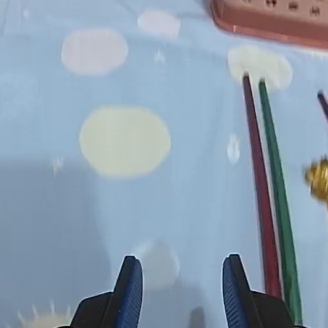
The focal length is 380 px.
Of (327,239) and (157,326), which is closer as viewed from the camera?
(157,326)

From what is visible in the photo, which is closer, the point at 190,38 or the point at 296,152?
the point at 296,152

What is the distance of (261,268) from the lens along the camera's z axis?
0.578ft

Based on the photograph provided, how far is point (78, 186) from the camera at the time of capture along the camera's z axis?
0.20 metres

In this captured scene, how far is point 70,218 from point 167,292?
6.1 centimetres

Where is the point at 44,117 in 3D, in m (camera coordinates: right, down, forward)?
(-0.075, -0.029, 0.227)

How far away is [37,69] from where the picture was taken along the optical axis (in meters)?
0.25

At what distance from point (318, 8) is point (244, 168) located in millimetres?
161

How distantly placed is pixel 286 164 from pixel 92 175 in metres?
0.11

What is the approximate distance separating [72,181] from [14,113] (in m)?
0.07

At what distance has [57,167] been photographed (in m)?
0.20

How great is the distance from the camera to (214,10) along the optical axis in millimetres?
311

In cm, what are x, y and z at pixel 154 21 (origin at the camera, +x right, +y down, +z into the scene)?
(-0.8, -11.6, 29.3)

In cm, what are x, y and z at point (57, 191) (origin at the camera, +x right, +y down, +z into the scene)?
(-5.7, 1.4, 19.6)

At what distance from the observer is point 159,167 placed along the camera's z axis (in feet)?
0.69

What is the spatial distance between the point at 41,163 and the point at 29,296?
77 millimetres

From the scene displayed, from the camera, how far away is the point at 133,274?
11.1 cm

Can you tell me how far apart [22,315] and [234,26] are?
260mm

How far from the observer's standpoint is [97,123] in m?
0.23

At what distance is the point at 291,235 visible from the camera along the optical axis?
18.6 centimetres

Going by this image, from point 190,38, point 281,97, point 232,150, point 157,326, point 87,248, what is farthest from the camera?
point 190,38

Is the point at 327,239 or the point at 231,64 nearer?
the point at 327,239

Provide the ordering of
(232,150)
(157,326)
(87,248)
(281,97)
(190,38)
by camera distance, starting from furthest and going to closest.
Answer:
(190,38) > (281,97) > (232,150) > (87,248) > (157,326)
